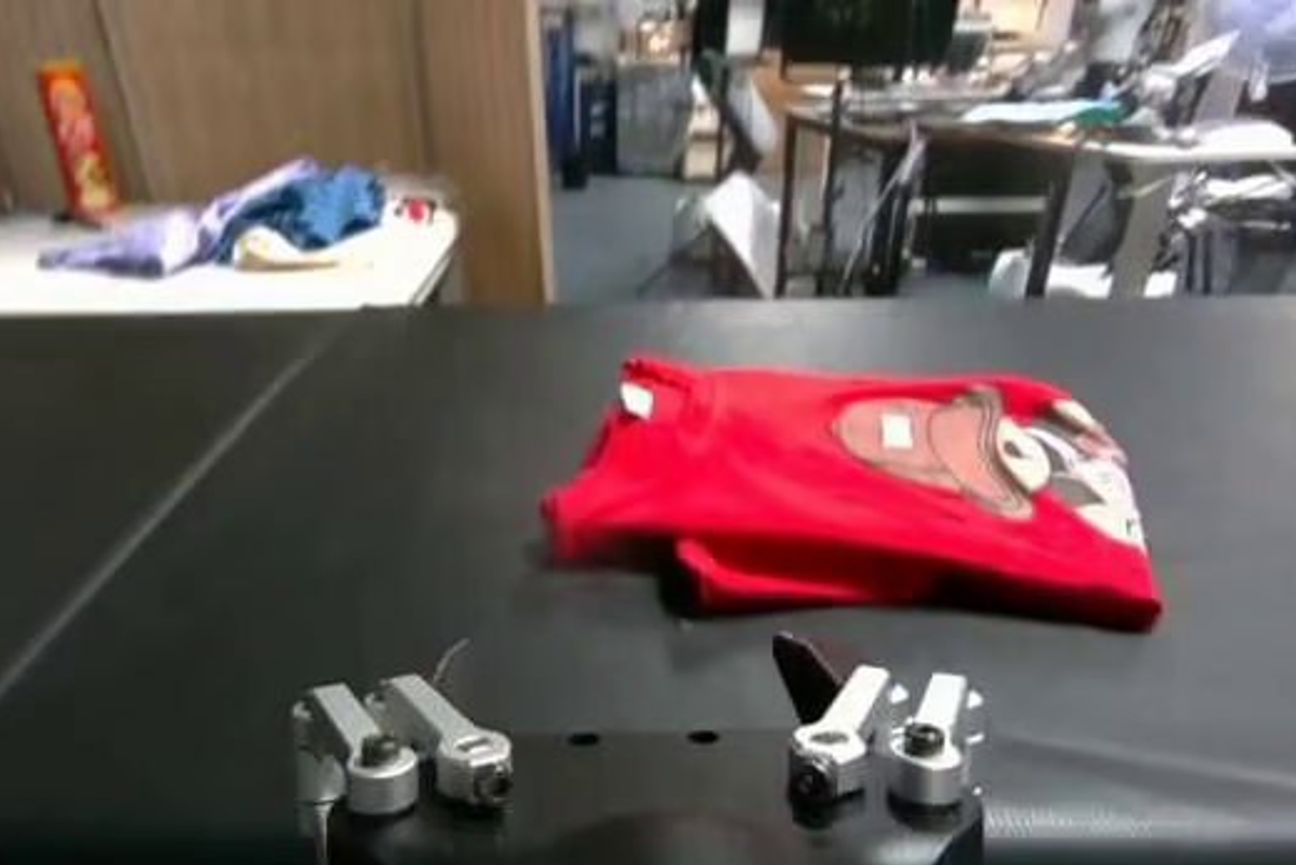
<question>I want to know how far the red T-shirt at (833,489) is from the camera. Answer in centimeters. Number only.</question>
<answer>39.6</answer>
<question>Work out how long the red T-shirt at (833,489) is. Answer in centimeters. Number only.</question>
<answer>26.6</answer>
